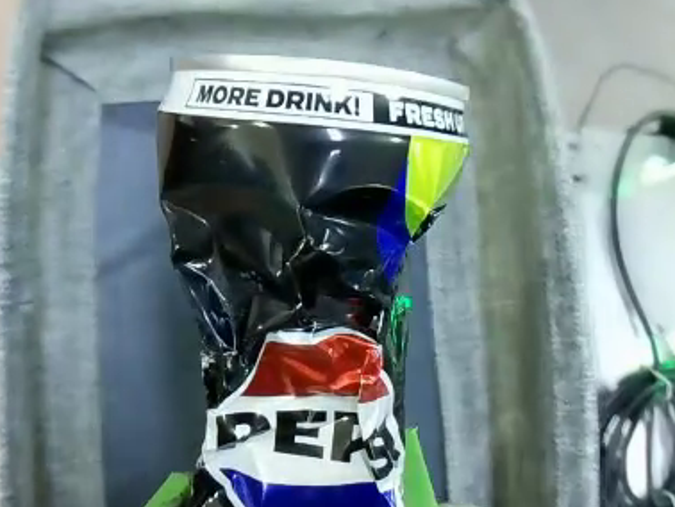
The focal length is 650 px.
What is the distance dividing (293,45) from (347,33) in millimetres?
27

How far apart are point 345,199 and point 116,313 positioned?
191mm

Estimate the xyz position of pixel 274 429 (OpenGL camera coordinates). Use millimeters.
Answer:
(-11, -31, -111)

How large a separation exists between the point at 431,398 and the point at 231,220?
0.218 m

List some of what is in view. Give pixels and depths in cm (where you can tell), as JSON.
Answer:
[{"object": "black can", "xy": [308, 407], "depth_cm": 11.1}, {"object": "basket", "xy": [31, 229]}]

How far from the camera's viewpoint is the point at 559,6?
136.8 cm

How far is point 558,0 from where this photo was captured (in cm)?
137.2

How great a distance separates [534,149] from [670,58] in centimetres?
147.5

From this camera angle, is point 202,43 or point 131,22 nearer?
point 131,22

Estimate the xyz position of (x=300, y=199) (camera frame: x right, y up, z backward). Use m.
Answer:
(-0.006, 0.009, -0.109)

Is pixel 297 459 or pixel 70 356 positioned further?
pixel 70 356

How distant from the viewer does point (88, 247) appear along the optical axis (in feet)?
0.894

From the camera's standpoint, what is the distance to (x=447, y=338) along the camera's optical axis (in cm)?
31.4

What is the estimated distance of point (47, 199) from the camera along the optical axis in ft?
0.887

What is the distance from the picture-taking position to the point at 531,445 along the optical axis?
0.273 m

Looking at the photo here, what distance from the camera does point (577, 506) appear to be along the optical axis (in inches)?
9.24

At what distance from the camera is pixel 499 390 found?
30.4 cm

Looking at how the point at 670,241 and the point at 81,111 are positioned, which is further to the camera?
the point at 670,241
